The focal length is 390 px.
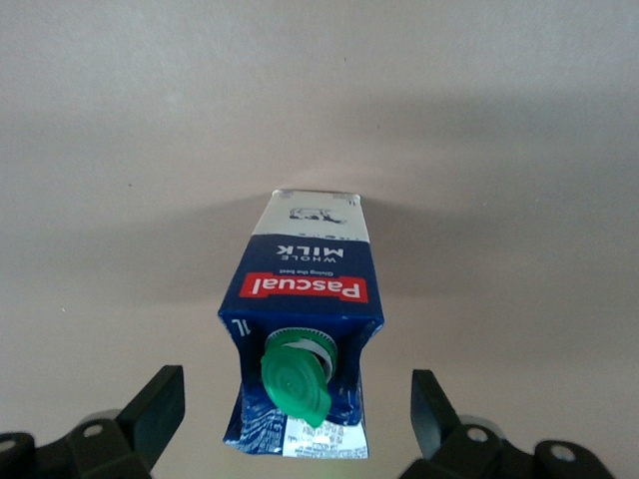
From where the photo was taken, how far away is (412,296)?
0.376m

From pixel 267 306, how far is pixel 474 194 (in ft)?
0.789

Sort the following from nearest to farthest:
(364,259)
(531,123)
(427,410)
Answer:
(427,410) < (364,259) < (531,123)

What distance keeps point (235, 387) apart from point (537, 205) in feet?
1.159

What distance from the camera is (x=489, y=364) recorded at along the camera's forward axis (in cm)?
41.0

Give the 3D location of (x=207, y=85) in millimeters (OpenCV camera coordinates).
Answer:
(-90, -123, 299)

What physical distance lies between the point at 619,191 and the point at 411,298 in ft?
0.669

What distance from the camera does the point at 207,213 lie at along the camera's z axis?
1.116 feet

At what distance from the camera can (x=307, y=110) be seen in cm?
30.7

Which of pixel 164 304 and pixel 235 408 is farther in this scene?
pixel 164 304

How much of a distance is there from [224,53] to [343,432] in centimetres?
27.0

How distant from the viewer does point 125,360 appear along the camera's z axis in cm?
40.5

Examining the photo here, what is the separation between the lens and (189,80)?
298 millimetres

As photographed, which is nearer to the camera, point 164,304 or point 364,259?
point 364,259

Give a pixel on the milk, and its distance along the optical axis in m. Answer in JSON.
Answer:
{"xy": [305, 300], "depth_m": 0.171}

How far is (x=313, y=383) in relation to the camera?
0.488 feet

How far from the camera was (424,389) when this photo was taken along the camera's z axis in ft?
0.433

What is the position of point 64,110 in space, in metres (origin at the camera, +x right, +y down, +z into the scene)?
(-0.206, -0.107, 0.306)
